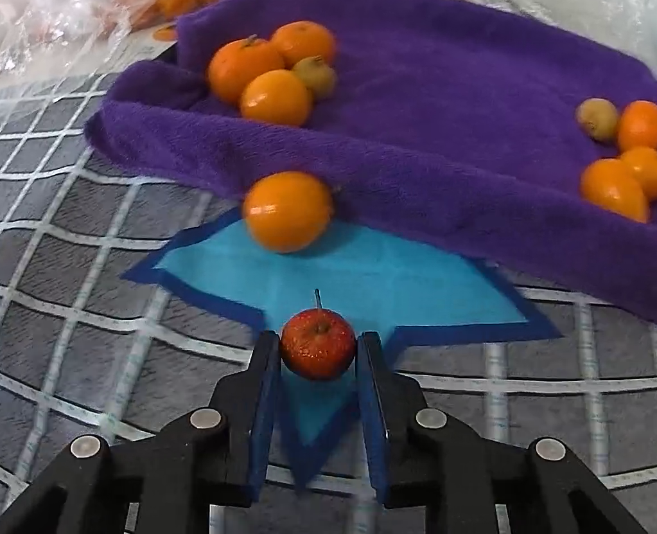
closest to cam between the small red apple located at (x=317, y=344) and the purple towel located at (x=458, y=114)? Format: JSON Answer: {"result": "small red apple"}
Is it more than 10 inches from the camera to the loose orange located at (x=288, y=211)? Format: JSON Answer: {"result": false}
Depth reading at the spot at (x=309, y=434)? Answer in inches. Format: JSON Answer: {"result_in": 4.6}
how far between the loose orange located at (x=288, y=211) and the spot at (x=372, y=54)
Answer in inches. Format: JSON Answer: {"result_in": 6.5}
